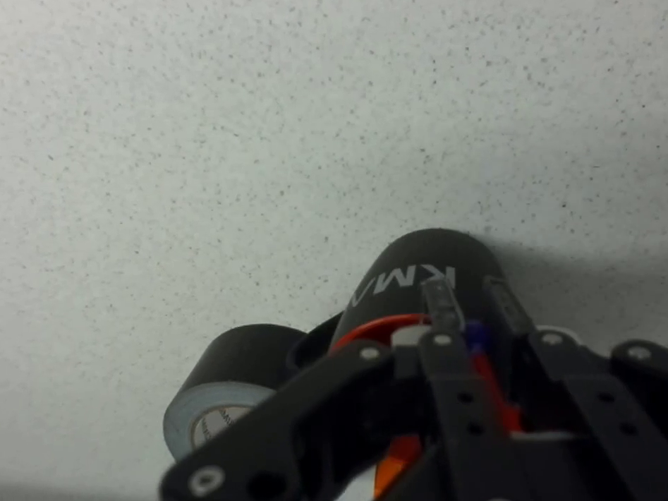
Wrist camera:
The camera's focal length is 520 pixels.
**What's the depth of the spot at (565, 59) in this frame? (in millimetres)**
roughly 213 millimetres

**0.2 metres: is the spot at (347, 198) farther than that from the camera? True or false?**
true

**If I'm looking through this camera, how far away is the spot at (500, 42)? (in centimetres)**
roughly 21.6 centimetres

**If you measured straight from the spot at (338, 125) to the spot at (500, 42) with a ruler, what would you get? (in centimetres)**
roughly 8.3 centimetres

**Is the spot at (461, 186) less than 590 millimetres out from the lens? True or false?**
true

